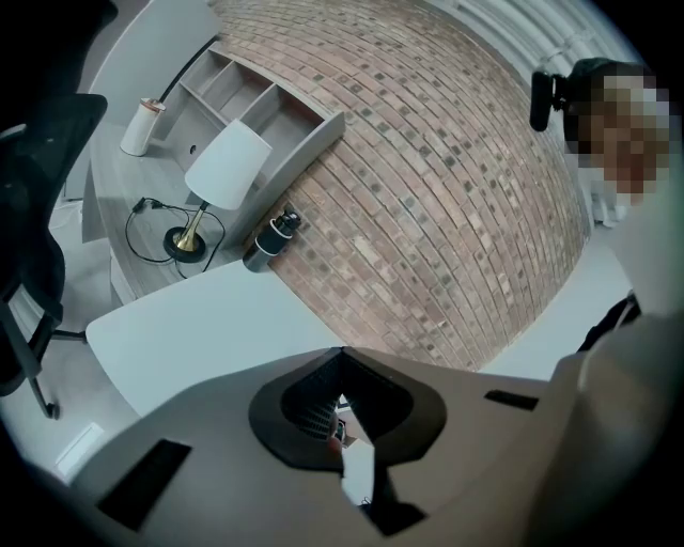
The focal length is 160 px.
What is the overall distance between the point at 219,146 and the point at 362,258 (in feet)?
1.742

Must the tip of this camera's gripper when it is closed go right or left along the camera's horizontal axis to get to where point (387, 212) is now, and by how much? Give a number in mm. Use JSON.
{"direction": "right", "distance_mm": 159}

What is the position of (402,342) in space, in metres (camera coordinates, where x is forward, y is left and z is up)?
(0.683, -0.286, -0.332)

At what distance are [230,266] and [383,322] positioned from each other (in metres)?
0.622

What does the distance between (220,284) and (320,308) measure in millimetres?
392

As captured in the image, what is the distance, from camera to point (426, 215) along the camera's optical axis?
1.736 feet

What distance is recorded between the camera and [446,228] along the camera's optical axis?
533mm

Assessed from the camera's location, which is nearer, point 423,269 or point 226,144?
point 226,144

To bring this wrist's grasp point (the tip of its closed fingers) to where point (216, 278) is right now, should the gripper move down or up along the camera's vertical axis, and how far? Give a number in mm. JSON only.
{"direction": "up", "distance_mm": 31}

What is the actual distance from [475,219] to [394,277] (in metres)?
0.400

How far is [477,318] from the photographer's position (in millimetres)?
617

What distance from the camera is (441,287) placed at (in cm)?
59.5

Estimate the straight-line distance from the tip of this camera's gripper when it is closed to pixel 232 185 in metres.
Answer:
0.396

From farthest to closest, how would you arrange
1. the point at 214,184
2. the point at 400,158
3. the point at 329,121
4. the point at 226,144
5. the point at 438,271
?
the point at 438,271, the point at 400,158, the point at 329,121, the point at 214,184, the point at 226,144

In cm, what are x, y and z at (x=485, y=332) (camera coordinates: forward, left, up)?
(63.3, -74.5, -32.0)

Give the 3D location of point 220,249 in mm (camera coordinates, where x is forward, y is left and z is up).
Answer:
(493, 423, 75)

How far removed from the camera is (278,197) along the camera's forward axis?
0.545 metres

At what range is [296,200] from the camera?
0.563 metres

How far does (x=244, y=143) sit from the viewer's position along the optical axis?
25.1 cm

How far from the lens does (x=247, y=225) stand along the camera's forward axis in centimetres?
53.0

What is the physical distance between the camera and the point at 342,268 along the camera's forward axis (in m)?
0.616

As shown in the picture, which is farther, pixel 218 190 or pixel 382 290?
pixel 382 290

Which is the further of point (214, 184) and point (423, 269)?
point (423, 269)

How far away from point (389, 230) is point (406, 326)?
0.419 metres

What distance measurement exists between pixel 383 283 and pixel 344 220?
281mm

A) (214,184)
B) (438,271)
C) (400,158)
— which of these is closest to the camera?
(214,184)

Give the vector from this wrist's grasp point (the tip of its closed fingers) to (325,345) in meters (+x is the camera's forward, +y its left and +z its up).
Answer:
(0.484, 0.066, -0.239)
